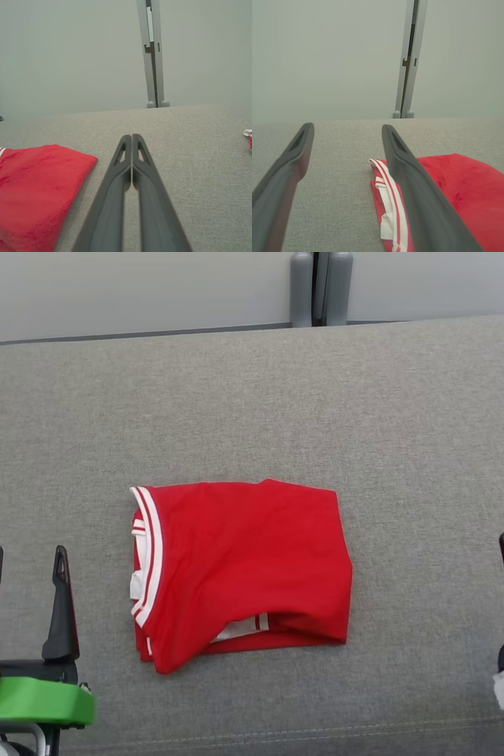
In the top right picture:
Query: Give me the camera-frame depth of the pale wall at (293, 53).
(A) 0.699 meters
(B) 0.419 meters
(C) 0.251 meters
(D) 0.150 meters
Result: A
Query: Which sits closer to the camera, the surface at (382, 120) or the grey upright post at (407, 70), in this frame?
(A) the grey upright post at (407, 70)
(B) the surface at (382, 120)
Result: B
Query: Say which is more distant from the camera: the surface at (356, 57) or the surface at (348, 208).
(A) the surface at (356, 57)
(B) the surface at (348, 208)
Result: A
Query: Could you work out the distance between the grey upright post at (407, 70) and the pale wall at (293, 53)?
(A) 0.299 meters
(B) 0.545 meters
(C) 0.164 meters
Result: B
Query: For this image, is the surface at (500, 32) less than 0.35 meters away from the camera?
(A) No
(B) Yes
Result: A
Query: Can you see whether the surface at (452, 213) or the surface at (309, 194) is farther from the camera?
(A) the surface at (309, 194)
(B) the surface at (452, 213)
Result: A
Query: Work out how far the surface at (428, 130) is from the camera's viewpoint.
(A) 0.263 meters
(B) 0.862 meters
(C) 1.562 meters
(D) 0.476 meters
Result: D
